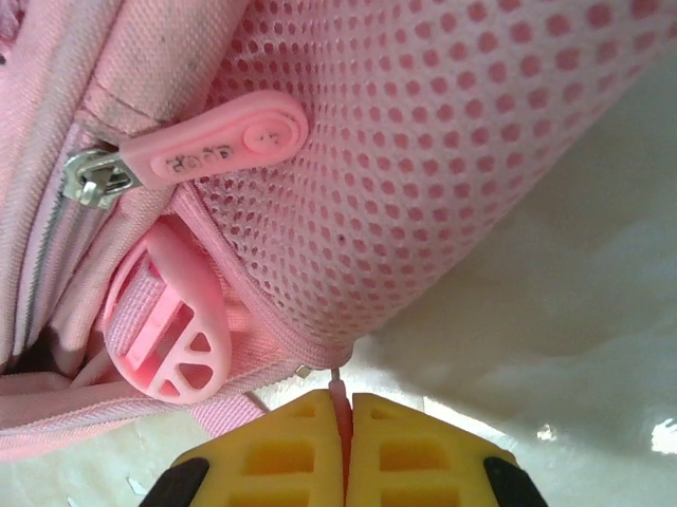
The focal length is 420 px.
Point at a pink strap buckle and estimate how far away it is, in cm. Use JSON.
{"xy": [182, 370], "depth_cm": 9.4}
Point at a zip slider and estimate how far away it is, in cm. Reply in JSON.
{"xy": [257, 129], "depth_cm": 6.9}
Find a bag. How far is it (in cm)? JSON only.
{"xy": [207, 259], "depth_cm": 9.1}
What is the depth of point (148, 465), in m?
0.156
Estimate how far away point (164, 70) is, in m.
0.067
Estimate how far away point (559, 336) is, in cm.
8.6
